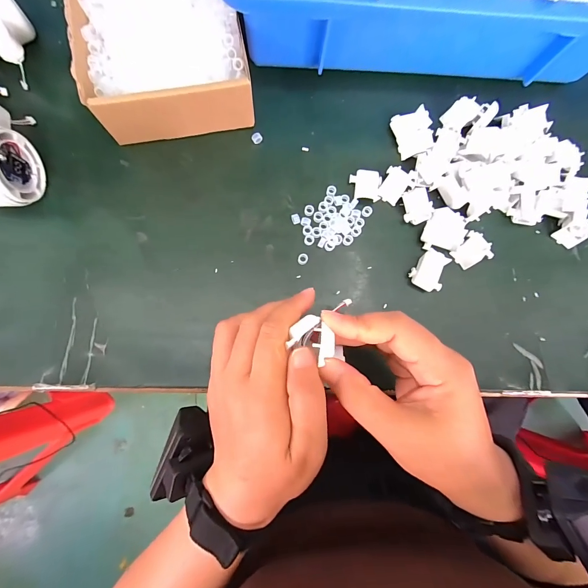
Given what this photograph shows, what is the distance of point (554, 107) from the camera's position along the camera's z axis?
303 millimetres

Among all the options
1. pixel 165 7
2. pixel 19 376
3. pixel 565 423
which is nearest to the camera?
pixel 19 376

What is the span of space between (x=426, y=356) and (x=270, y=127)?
9.81 inches

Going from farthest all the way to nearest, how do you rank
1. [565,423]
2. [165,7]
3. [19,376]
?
[565,423] → [165,7] → [19,376]

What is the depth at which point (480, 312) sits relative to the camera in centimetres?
28.2

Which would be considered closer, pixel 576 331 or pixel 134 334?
pixel 134 334

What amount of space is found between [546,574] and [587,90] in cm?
44.1

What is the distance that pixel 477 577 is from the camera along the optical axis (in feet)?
0.668

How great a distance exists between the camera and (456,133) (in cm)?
29.3

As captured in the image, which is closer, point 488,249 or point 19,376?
point 19,376

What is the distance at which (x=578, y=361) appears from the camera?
27.8 centimetres

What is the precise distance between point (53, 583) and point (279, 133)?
4.513ft

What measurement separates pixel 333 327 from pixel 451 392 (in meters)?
0.073

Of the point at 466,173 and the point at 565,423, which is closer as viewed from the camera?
the point at 466,173

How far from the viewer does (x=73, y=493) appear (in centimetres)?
94.6

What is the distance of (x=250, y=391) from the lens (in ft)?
0.590

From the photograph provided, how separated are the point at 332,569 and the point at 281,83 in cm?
42.3

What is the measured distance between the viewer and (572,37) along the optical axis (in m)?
0.250

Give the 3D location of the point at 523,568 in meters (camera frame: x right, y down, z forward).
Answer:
(0.173, 0.207, 0.235)

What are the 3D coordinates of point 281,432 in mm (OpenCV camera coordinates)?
(-7, 78, 173)

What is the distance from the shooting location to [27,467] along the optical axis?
2.586 ft

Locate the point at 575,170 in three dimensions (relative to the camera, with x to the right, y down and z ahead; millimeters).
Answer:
(272, -120, 297)

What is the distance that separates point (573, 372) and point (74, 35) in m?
0.505
